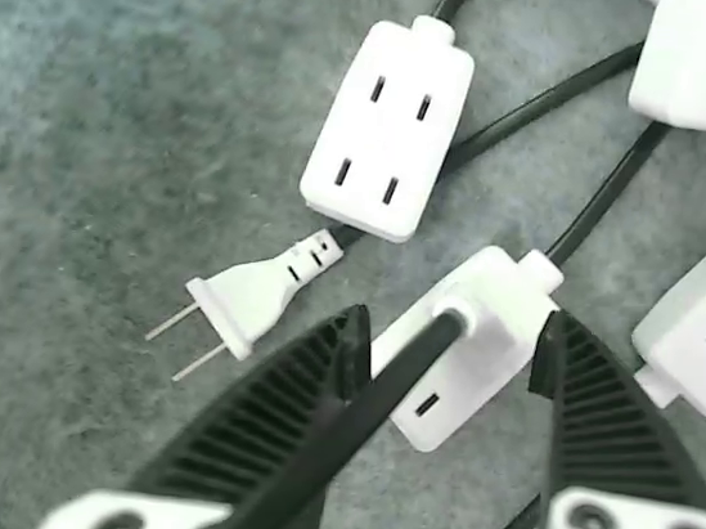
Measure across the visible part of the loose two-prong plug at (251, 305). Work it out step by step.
Real span ≈ 1.9 cm
Edge pixels: (236, 265), (262, 335)
Span in the image = √((262 − 236)² + (335 − 265)²) = 75 px
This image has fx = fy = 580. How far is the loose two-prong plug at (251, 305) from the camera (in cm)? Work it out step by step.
Distance = focal length × real span / span in the image = 580 × 1.9 / 75 = 14.7 cm
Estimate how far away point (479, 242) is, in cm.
16.4
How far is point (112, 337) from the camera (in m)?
0.16
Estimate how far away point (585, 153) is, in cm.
16.5
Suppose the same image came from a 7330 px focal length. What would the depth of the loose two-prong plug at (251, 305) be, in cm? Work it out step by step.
Distance = focal length × real span / span in the image = 7330 × 1.9 / 75 = 185.7 cm
